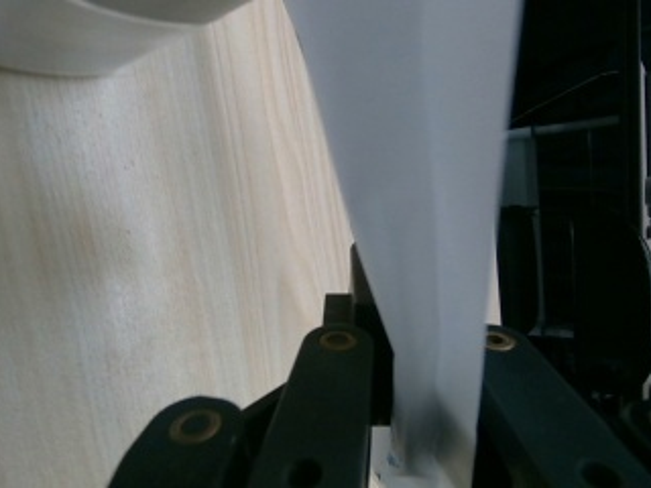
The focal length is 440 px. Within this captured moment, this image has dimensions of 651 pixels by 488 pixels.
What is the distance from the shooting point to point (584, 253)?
3.497 ft

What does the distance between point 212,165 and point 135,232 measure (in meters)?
0.05

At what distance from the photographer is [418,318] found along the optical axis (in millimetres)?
67

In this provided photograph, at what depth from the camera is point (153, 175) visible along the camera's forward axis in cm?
18.9

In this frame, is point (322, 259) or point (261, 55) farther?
point (322, 259)

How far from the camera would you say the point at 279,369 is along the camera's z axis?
0.24m

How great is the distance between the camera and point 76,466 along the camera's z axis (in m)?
0.17

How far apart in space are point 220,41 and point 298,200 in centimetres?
9.0

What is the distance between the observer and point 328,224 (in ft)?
0.91

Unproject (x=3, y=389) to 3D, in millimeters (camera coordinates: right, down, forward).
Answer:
(-104, 47, 149)

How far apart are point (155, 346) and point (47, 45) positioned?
0.12 meters

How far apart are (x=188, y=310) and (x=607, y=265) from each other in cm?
110.9

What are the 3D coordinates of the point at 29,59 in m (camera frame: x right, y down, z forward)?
(-0.091, -0.057, 0.141)

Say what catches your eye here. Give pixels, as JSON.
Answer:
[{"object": "pouch", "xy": [422, 204]}]

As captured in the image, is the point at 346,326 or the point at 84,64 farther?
the point at 84,64

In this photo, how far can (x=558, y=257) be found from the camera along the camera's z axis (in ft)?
3.99

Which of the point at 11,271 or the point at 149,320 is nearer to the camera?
the point at 11,271

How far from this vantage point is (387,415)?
3.13 inches
